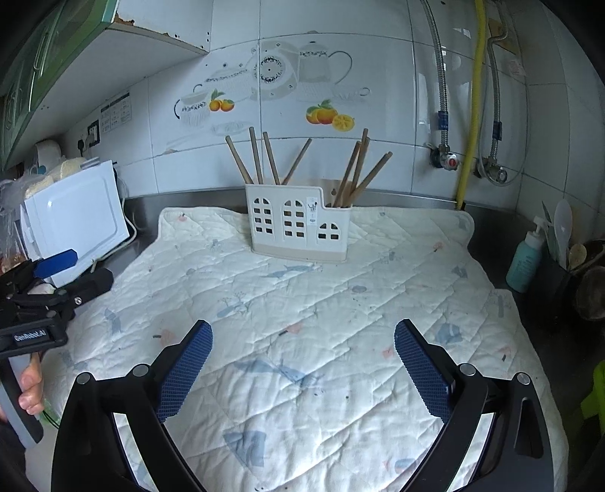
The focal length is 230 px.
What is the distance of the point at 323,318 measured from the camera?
12.16 inches

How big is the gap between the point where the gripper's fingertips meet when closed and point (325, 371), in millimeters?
141

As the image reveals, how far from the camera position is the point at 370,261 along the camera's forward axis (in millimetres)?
433

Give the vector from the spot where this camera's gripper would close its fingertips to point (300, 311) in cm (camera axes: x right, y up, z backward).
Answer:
(-0.3, -3.9, -19.3)

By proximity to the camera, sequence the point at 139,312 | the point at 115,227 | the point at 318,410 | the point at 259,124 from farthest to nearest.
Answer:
the point at 115,227
the point at 259,124
the point at 139,312
the point at 318,410

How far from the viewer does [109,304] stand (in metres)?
0.32

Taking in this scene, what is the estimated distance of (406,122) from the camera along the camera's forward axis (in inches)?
15.32

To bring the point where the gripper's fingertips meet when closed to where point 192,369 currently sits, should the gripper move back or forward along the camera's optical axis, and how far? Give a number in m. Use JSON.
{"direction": "back", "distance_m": 0.046}

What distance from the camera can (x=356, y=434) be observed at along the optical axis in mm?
168

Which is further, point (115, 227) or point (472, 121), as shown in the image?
point (115, 227)

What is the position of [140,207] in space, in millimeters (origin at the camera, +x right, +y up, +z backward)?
(-500, 153, -582)

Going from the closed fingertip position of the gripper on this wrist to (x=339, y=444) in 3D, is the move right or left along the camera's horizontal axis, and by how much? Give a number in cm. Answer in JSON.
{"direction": "right", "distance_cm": 3.3}

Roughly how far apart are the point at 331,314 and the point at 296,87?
1.447 feet

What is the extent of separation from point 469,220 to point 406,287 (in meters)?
0.26

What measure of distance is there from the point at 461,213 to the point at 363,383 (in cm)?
42.2

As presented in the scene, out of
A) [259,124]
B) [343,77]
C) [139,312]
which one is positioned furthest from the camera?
[259,124]

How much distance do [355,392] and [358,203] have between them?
14.75 inches

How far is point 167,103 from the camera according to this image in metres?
0.42

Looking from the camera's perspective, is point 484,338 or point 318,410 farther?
point 484,338

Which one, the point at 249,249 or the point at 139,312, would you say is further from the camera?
the point at 249,249

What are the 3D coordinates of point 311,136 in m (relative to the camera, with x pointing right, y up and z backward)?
(0.019, 0.253, -0.443)

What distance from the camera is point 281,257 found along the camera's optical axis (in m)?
0.45

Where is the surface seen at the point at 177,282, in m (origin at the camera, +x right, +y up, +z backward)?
(-0.227, -0.045, -0.382)

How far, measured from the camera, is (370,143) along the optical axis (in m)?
0.43

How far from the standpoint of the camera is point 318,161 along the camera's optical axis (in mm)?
468

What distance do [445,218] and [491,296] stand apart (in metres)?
0.20

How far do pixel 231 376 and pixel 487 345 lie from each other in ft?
1.10
